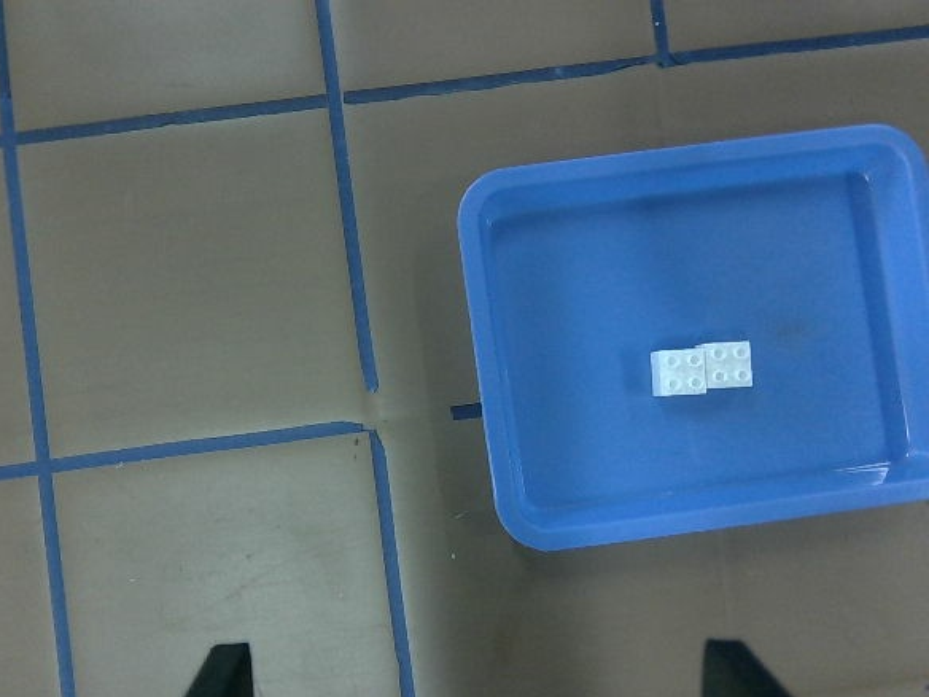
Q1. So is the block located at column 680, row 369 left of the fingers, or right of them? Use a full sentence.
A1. Relative to the end effector, the block located at column 680, row 369 falls on the right.

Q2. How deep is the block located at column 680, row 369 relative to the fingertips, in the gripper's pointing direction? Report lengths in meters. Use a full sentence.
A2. Depth-wise, along the approach, the block located at column 680, row 369 lies in front of the fingers by 0.361 m.

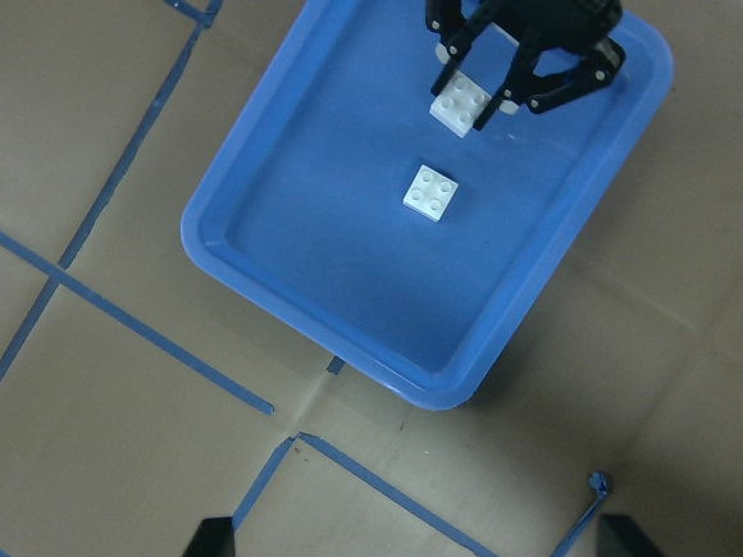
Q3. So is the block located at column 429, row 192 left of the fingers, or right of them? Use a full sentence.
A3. Relative to the end effector, the block located at column 429, row 192 falls on the right.

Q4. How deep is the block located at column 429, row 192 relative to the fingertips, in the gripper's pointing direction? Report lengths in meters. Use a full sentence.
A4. Depth-wise, along the approach, the block located at column 429, row 192 lies in front of the fingers by 0.325 m.

